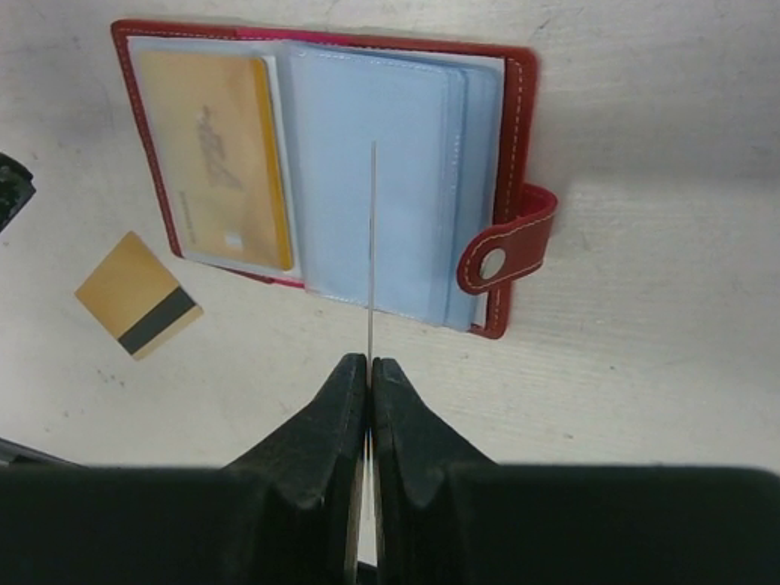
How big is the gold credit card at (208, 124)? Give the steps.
Real size ≈ 8.4 cm
Endpoints: (198, 53), (227, 258)
Apparent size = √((227 − 198)² + (258 − 53)²) = 207 px
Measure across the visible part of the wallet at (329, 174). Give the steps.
Real size ≈ 9.8 cm
Endpoints: (321, 294), (340, 33)
Apparent size = √((340 − 321)² + (294 − 33)²) = 262 px
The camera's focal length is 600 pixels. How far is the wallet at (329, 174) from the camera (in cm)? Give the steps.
Depth = focal length × real size ÷ apparent size = 600 × 9.8 ÷ 262 = 22.4 cm
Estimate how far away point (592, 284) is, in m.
0.198
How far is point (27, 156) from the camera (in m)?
0.291
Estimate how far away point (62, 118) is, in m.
0.265
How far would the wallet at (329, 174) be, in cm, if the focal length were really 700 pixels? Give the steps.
Depth = focal length × real size ÷ apparent size = 700 × 9.8 ÷ 262 = 26.2 cm
